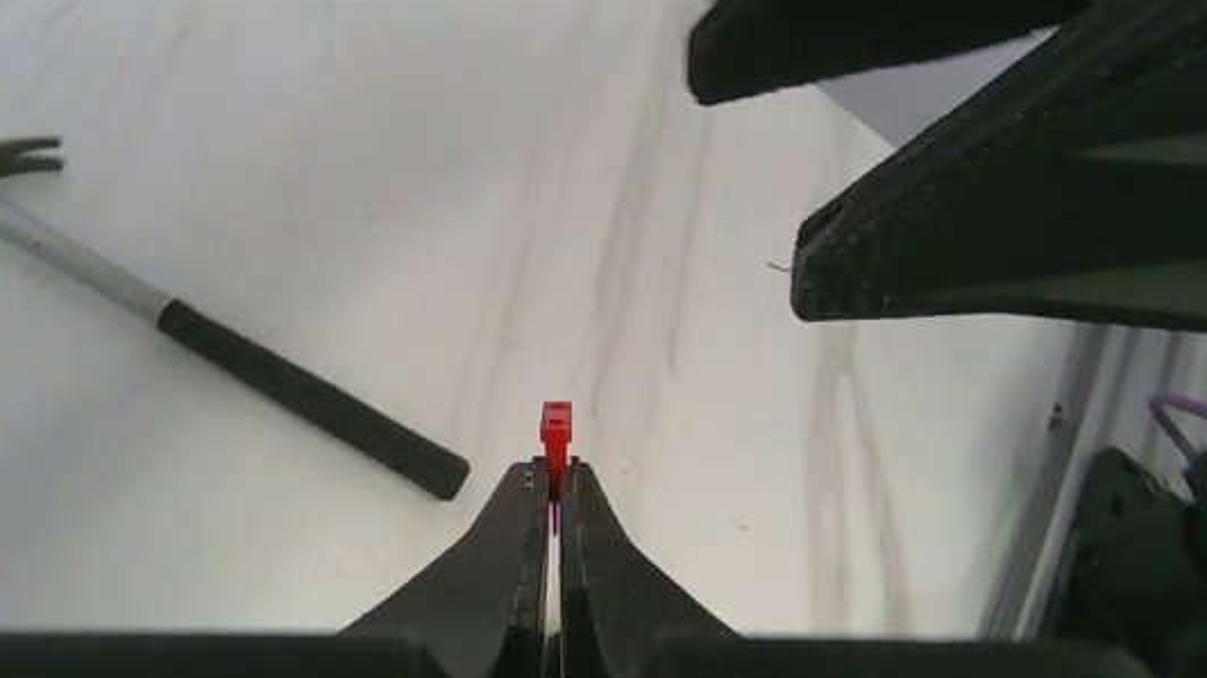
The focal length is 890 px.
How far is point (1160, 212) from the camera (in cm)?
11.3
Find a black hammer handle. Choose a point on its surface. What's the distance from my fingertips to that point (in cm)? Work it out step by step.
Where the fingertips would meet: at (516, 475), depth ~ 15.0 cm
Black hammer handle: at (284, 382), depth ~ 34.6 cm
Forward = object depth - fingertip depth = 34.6 - 15.0 = 19.6 cm
Right of the fingertips ~ -9.9 cm
Down from the fingertips ~ -1.3 cm
Distance = sqrt(forward**2 + right**2 + down**2) = sqrt(19.6**2 + (-9.9)**2 + (-1.3)**2) = 22.0 cm
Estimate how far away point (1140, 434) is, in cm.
54.1
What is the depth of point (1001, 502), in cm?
47.1
